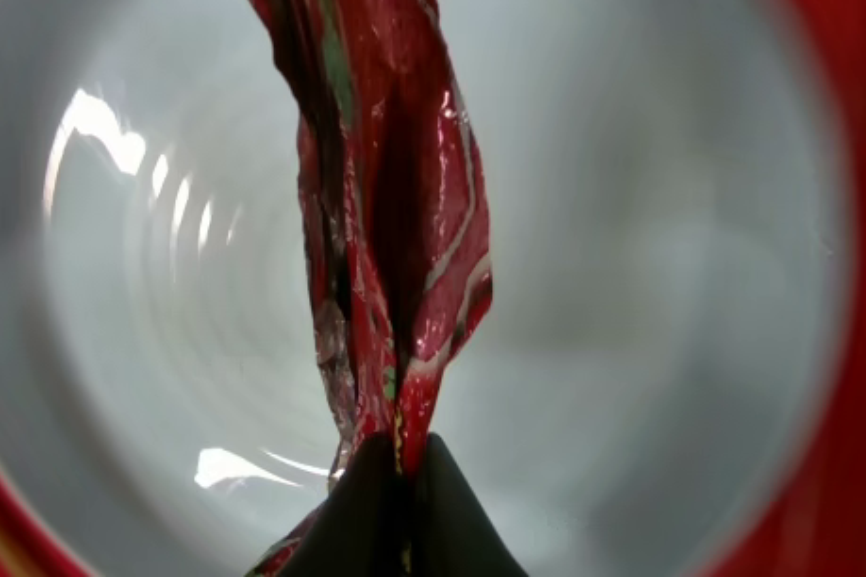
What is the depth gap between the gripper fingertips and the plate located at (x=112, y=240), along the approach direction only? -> 57 mm more.
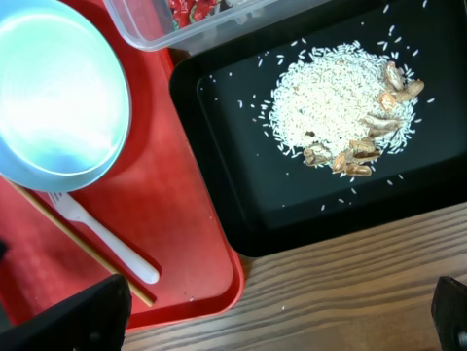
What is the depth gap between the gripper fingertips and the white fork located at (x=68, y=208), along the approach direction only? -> 219 mm more.
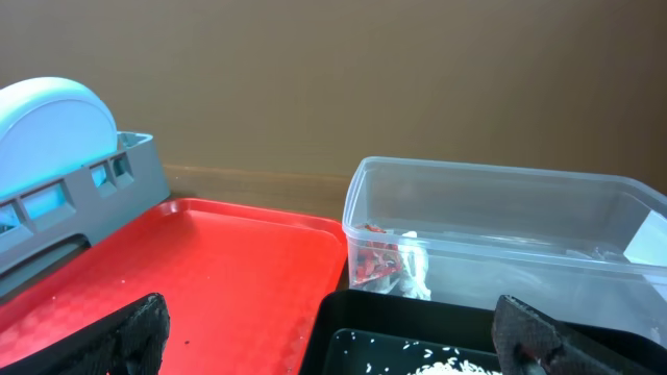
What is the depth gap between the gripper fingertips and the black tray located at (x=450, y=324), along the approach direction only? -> 149 mm more.
